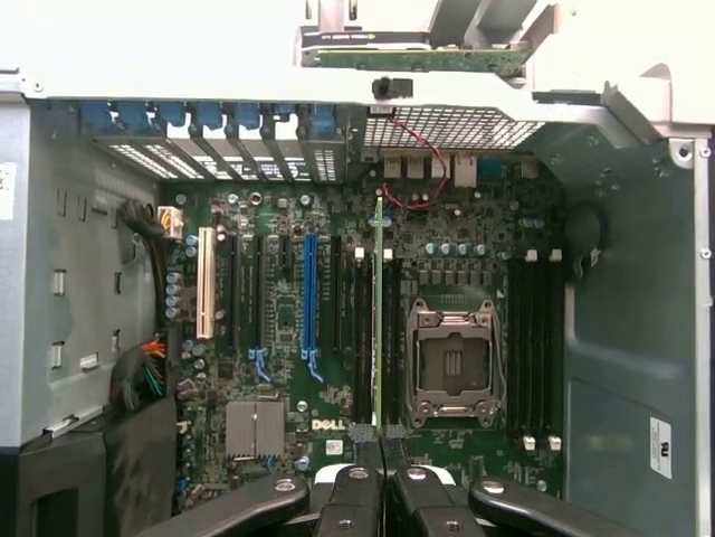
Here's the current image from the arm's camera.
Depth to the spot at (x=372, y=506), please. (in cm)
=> 8.4 centimetres
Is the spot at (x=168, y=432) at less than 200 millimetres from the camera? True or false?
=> false
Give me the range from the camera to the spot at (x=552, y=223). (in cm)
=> 36.1 centimetres
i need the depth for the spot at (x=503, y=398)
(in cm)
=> 35.0 centimetres
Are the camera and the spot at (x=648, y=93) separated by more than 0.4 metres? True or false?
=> false
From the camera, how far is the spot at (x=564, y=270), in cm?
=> 35.8 centimetres
